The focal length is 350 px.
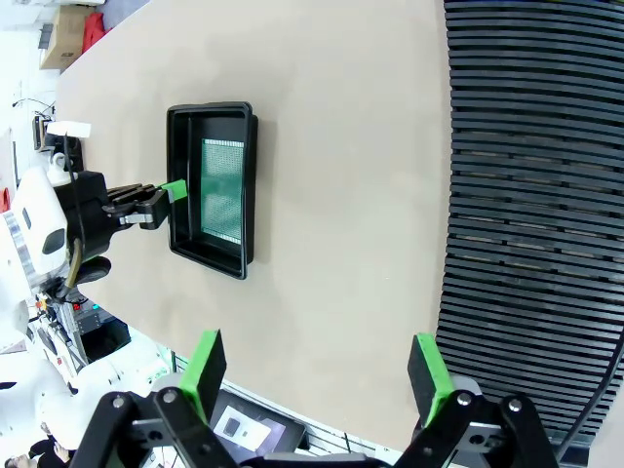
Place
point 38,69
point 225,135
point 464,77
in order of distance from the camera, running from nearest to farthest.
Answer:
point 464,77 < point 225,135 < point 38,69

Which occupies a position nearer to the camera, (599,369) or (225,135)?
(599,369)

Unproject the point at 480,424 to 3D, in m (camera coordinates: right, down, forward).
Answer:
(0.048, 0.052, 0.082)

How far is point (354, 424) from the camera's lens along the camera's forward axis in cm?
38.4

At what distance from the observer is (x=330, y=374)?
0.384 metres

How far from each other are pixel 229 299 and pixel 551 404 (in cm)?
38.9

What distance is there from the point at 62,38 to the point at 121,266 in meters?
2.492

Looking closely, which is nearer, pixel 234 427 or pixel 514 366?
pixel 514 366

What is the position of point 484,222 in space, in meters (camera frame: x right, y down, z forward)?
(0.127, -0.015, 0.236)

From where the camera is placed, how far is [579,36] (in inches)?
6.19

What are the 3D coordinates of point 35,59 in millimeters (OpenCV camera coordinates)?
(-2538, -1687, 2136)

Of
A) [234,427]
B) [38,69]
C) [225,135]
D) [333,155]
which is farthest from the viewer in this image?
[38,69]

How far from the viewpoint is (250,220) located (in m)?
0.368

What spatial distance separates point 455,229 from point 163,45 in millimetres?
451

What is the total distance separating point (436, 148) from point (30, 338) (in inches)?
125.68

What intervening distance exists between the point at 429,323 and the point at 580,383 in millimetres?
153

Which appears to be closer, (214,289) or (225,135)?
(225,135)

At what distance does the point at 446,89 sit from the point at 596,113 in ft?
0.396

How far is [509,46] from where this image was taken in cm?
19.0

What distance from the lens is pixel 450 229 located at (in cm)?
25.2

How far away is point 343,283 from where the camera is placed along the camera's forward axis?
1.124ft

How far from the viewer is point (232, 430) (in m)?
0.670

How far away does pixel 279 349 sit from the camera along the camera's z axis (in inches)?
16.45
